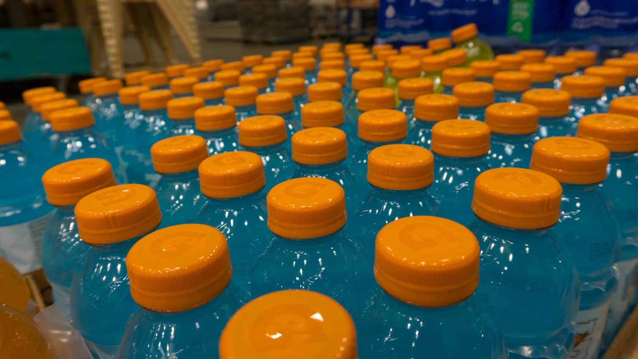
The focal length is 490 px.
Which sits further from the lens, the plastic bottle cap at (178, 267) or point (534, 195)?
Probably point (534, 195).
Now determine: point (167, 289) or point (404, 173), which is farther from the camera?
Point (404, 173), I'd say.
How far is it from the plastic bottle cap at (178, 267) over to point (534, 195)?
6.3 inches or so.
